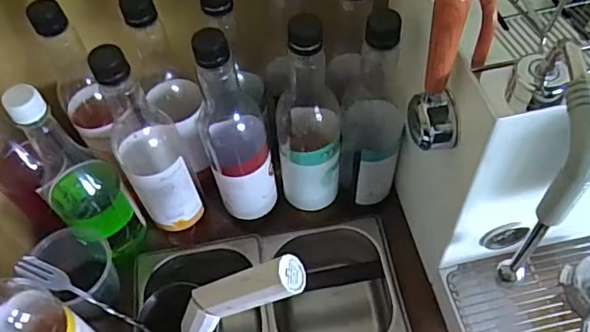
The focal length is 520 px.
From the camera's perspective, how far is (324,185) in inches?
23.57

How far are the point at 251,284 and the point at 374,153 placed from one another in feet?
0.66

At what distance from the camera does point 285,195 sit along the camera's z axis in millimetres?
639

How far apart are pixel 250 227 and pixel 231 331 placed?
5.49 inches

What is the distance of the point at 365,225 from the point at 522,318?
20.4 cm

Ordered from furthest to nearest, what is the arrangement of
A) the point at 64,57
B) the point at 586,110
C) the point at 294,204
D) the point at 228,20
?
the point at 294,204 → the point at 64,57 → the point at 228,20 → the point at 586,110

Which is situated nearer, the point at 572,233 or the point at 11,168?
the point at 572,233

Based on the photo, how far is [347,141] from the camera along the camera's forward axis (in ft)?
1.88

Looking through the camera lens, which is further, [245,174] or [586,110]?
[245,174]

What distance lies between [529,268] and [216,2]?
419 mm

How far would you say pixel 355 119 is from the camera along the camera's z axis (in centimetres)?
54.7

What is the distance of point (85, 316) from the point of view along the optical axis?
526mm

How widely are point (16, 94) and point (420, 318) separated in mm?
470

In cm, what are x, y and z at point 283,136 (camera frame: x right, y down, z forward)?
(-1.2, -3.2, 55.4)

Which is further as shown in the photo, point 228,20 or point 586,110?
point 228,20

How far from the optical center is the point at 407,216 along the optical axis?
62.1 centimetres

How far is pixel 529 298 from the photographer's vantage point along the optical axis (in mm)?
548

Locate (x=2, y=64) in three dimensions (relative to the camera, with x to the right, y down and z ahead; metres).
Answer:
(-0.321, -0.111, 0.574)

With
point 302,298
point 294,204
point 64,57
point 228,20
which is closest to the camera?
point 228,20

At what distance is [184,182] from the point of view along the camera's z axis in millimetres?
578

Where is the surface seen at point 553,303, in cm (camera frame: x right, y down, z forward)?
(26.5, 14.1, 52.9)

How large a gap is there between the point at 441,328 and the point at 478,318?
2.37 inches

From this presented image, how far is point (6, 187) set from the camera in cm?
61.0
